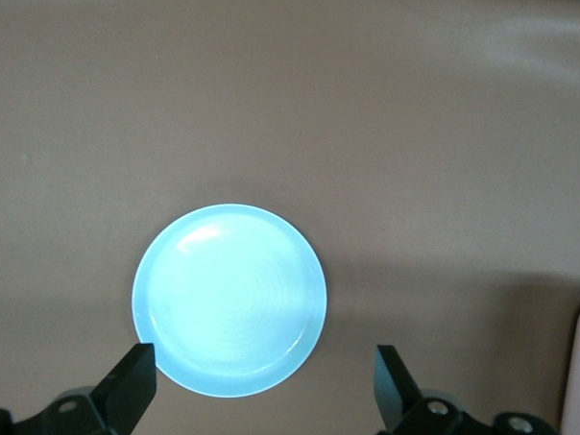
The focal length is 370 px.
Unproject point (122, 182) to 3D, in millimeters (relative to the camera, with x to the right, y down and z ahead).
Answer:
(-169, -35, 373)

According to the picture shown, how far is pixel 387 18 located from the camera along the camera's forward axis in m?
0.406

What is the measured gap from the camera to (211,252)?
37.0 cm

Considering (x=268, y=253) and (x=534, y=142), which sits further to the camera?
(x=534, y=142)

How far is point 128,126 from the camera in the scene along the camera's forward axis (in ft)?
1.237

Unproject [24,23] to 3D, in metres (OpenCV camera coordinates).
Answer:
(-0.267, -0.195, 0.374)

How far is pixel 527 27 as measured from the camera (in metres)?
0.418

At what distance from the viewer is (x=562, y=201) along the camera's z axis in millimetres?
410

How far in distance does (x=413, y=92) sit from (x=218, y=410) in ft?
1.275

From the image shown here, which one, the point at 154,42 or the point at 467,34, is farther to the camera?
the point at 467,34

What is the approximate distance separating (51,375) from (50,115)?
257mm

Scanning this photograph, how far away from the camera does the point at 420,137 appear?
1.316 ft

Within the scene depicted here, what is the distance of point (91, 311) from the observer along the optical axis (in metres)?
0.363

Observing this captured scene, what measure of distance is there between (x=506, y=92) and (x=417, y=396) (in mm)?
407

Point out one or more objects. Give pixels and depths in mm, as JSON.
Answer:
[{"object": "light blue plate", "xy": [229, 298], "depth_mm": 369}]

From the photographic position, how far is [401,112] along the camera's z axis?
15.79 inches

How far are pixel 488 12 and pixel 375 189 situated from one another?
0.781 ft
